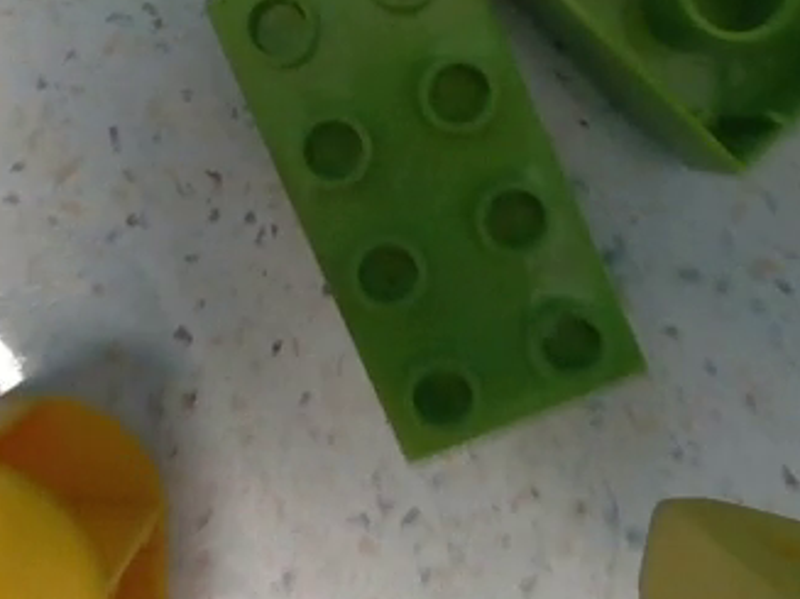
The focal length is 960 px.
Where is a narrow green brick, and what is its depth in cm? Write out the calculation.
Location: (365, 47)
Edges: (307, 232), (540, 129)
Size in pixels = √((540 − 307)² + (232 − 129)²) = 255 px
Physical size ≈ 3.0 cm
Distance = focal length × physical size / size in pixels = 960 × 3.0 / 255 = 11.3 cm
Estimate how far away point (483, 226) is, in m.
0.112
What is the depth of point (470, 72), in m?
0.113
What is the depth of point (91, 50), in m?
0.140
